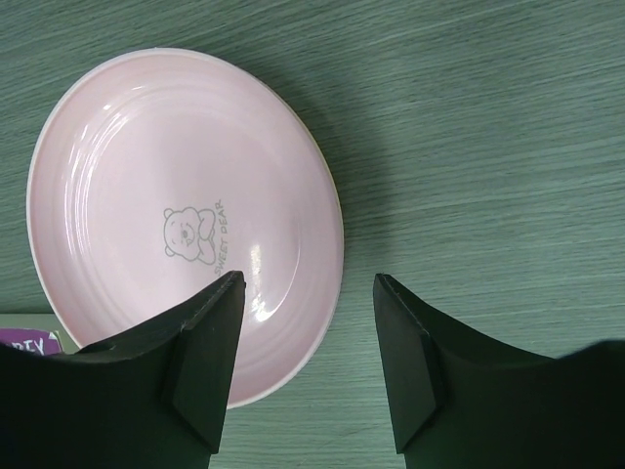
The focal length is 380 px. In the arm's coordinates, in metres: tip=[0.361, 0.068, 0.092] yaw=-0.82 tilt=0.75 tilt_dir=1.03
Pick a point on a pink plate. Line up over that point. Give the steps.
Pink plate: pixel (177, 176)
Where the gripper would land: (329, 257)
Gap right in the image ≈ -0.094 m
Gap up in the image ≈ 0.038 m
Image right, in the arm's axes = (cos(yaw), sin(yaw)) = (cos(-0.82), sin(-0.82)) = (0.682, -0.731)
Image up, in the arm's axes = (-sin(yaw), cos(yaw)) = (0.731, 0.682)
Move = gap right * image right + gap up * image up = -0.094 * (0.682, -0.731) + 0.038 * (0.731, 0.682) = (-0.036, 0.095) m
Target = tip + move = (0.361, 0.068) + (-0.036, 0.095) = (0.325, 0.163) m
Distance to move = sqrt((-0.036)^2 + 0.095^2) = 0.102 m
Already lined up (within 0.02 m)? 0.102 >= 0.02, so no
